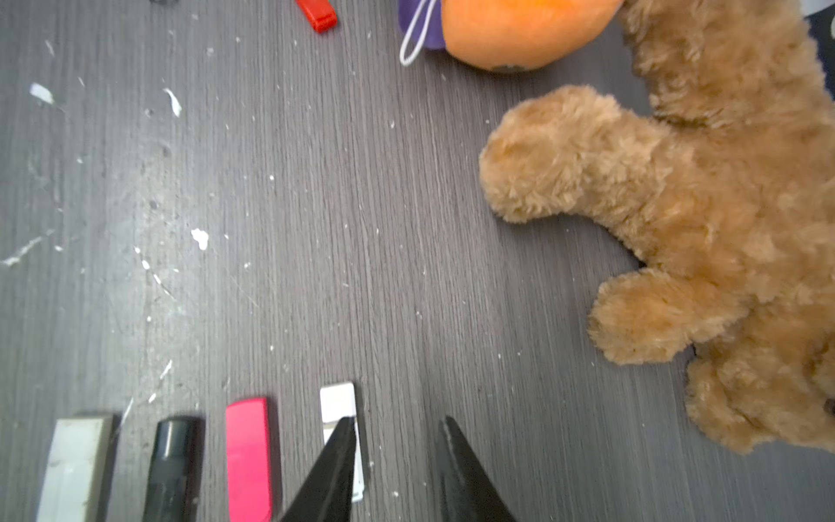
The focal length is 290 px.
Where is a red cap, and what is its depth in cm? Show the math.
Location: (248, 432)
Edges: (227, 461), (269, 459)
Apparent size = √((269 − 227)² + (461 − 459)²) = 42 px
Real size ≈ 2.0 cm
Depth = focal length × real size ÷ apparent size = 290 × 2.0 ÷ 42 = 13.8 cm
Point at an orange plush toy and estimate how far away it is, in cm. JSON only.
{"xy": [706, 182], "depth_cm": 16.1}
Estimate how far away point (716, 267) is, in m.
0.17
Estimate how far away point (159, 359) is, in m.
0.15
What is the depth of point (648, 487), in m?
0.20
